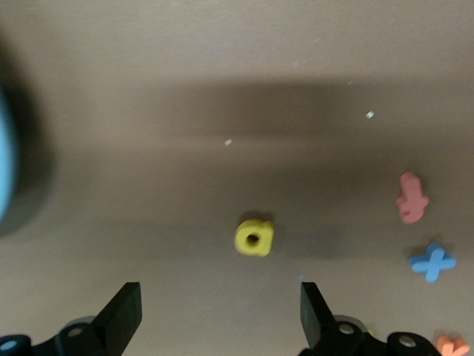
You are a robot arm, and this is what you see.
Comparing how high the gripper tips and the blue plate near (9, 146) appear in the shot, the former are lower.
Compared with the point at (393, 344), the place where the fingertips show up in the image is higher.
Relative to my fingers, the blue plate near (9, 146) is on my left.
